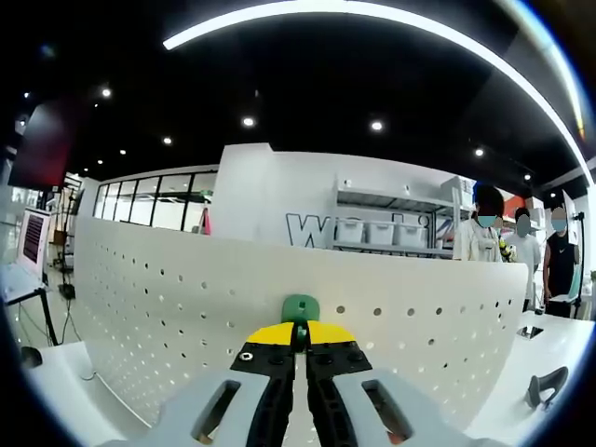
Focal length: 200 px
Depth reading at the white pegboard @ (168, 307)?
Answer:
14cm
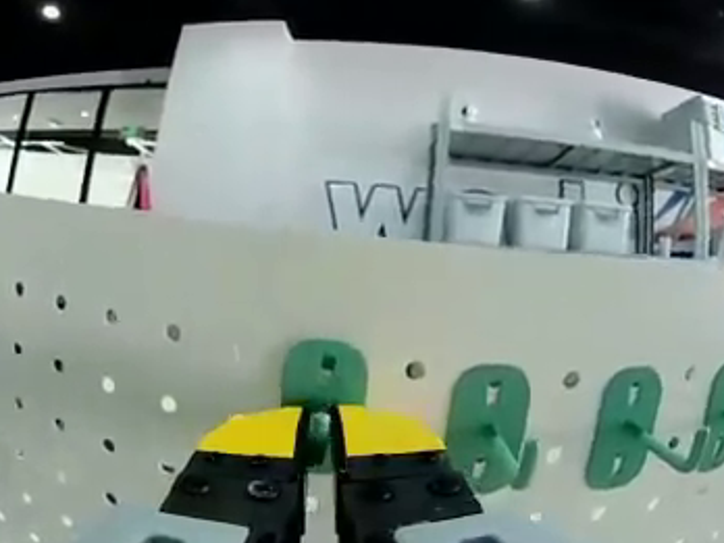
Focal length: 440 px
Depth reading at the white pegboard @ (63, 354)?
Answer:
14cm
